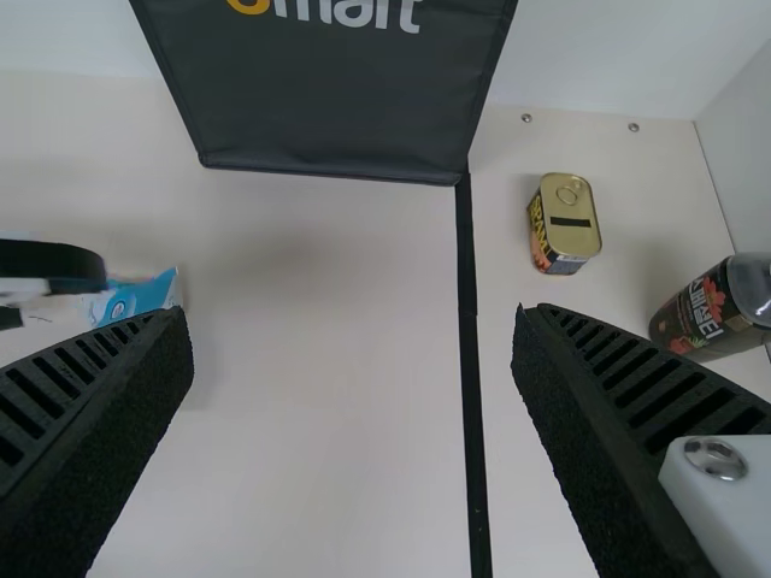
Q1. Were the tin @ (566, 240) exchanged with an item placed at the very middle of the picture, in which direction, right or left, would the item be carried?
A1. right

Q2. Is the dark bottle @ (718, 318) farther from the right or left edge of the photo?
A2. left

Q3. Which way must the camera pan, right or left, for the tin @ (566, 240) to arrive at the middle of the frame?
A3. right

